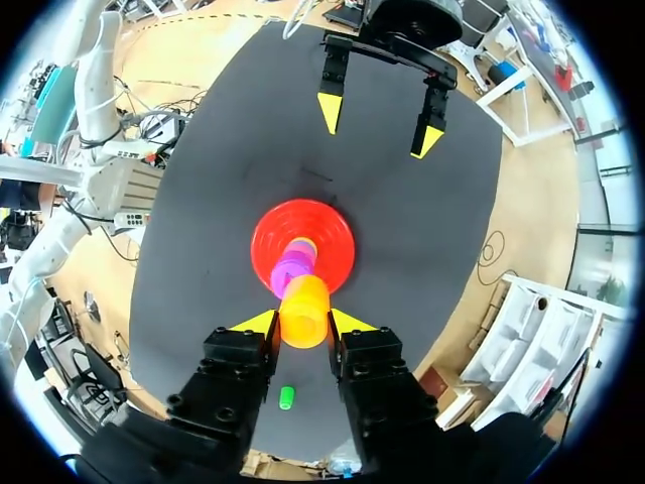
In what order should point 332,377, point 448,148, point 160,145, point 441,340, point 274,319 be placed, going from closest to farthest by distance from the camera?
1. point 274,319
2. point 448,148
3. point 332,377
4. point 160,145
5. point 441,340

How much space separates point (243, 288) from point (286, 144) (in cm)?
27.0

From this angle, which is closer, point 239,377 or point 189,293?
point 239,377

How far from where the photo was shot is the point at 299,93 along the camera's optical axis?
1.116 ft

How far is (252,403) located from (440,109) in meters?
0.257

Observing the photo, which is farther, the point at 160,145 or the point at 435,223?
the point at 160,145

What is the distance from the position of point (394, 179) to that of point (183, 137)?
0.423 m

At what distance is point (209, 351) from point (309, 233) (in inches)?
10.70

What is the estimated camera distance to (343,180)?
0.352 meters

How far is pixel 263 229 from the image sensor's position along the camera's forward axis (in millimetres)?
339

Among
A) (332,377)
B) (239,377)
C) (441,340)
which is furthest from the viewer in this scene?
(441,340)

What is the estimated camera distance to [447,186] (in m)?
0.344

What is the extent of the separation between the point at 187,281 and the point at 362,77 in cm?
54.2

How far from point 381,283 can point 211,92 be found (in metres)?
0.520

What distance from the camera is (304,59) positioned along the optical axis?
0.332 m

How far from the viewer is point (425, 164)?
34.4 cm

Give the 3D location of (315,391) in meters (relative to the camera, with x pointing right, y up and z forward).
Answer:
(0.011, -0.347, 0.381)

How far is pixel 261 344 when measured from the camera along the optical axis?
0.080 m

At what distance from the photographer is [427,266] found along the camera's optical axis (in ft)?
1.169

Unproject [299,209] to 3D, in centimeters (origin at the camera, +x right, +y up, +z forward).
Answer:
(-1.7, 4.2, 33.8)

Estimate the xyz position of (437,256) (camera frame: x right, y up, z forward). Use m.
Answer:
(0.242, -0.040, 0.354)

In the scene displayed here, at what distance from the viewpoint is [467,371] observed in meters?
1.023

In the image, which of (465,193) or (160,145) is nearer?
(465,193)
